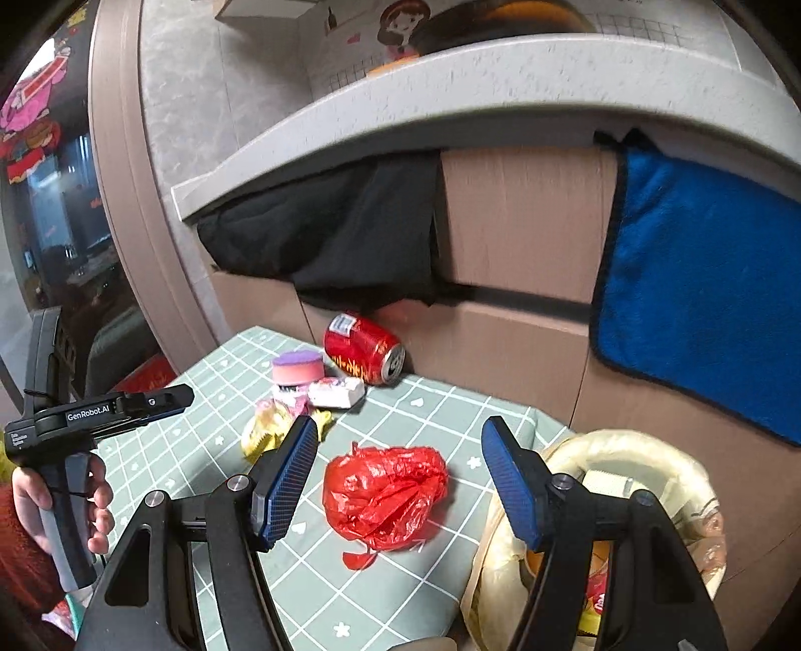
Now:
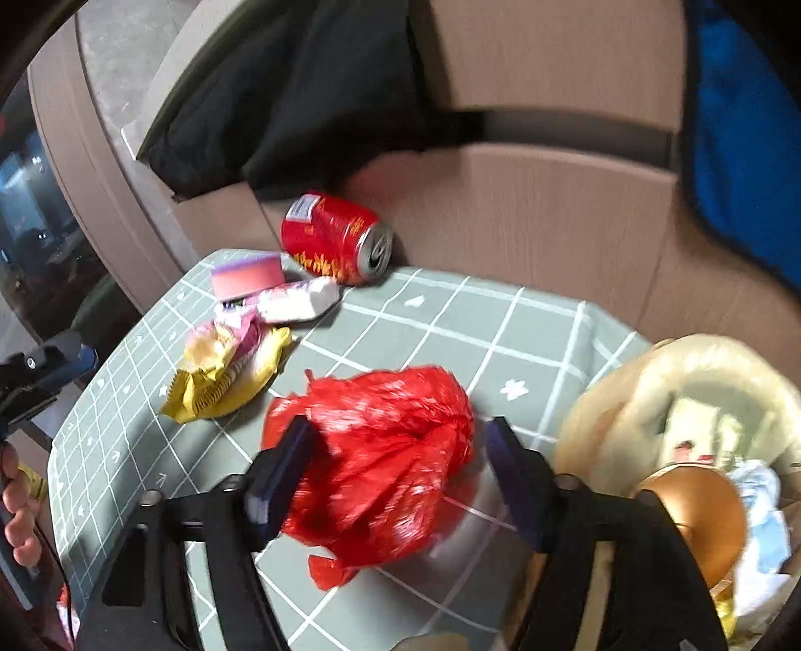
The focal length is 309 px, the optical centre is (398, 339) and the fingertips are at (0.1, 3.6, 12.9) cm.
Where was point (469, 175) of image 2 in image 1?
[460, 322]
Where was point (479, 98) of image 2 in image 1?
[471, 279]
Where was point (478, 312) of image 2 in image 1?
[459, 413]
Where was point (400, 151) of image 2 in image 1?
[416, 300]
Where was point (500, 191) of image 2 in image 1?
[478, 335]
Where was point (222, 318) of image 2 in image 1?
[279, 397]
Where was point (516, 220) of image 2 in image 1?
[489, 352]
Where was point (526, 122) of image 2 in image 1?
[499, 294]
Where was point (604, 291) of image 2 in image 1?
[544, 401]
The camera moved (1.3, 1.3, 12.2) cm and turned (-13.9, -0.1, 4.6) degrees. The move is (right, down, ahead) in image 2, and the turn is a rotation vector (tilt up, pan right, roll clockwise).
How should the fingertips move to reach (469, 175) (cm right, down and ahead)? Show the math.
Same point in image 1: (460, 322)
Lens distortion: too large to triangulate
Depth ≈ 18.4 cm
Right of the camera ≈ 4.8 cm
Down from the camera ≈ -11.1 cm
From the fingertips = (right, down, depth) − fingertips = (4.8, -11.1, 18.4) − (0.1, 3.6, 12.9) = (4.7, -14.7, 5.5) cm
Between the fingers? no
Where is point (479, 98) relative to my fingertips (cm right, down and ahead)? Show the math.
Same point in image 1: (471, 279)
Lens distortion: too large to triangulate
Depth ≈ 13.8 cm
Right of the camera ≈ 4.8 cm
Down from the camera ≈ -14.4 cm
From the fingertips = (right, down, depth) − fingertips = (4.8, -14.4, 13.8) − (0.1, 3.6, 12.9) = (4.7, -18.0, 0.9) cm
Between the fingers? no
